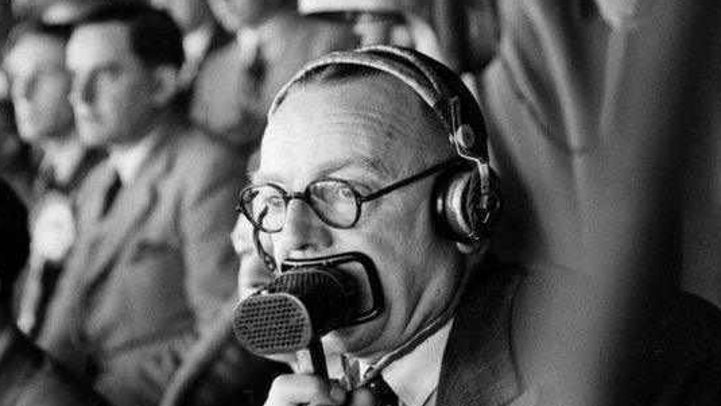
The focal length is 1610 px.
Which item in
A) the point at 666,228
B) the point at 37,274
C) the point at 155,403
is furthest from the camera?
the point at 37,274

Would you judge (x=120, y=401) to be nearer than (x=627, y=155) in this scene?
No

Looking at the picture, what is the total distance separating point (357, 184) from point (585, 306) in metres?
0.23

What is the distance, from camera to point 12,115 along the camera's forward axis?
12.4ft

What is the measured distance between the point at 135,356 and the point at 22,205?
0.32m

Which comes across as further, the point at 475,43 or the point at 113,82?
the point at 113,82

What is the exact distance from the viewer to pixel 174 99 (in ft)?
9.57

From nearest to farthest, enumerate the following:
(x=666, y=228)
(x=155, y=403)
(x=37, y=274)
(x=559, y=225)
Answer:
(x=666, y=228) → (x=559, y=225) → (x=155, y=403) → (x=37, y=274)

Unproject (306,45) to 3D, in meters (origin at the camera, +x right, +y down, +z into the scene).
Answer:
(-0.09, -0.27, 2.77)

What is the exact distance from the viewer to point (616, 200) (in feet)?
4.88

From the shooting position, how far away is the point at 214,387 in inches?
90.4

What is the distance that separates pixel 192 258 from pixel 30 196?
112cm

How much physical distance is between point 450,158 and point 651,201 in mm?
183

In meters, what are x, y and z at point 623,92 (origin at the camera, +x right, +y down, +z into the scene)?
(0.25, -0.10, 1.53)

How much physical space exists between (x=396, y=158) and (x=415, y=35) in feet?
1.79

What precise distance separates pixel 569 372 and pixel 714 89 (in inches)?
10.8

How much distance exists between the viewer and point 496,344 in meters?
1.44

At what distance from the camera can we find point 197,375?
7.54 feet

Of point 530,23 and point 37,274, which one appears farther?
point 37,274

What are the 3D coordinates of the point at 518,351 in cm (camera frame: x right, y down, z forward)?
(14, 13, 144)

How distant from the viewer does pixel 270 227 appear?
1465 millimetres

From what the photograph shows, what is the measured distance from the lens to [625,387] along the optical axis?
142 cm

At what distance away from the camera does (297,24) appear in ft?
9.70
